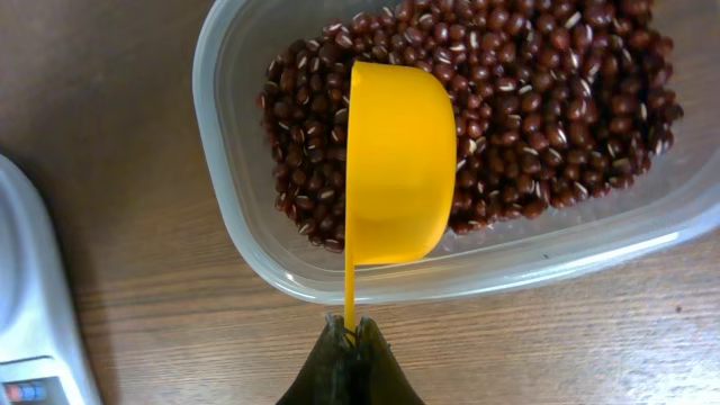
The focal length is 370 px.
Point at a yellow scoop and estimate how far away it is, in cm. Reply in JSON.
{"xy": [401, 127], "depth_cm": 10.2}
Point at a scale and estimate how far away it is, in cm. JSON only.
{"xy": [46, 376], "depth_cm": 24.6}
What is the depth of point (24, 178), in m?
0.256
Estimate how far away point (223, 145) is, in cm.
12.8
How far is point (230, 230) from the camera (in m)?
0.128
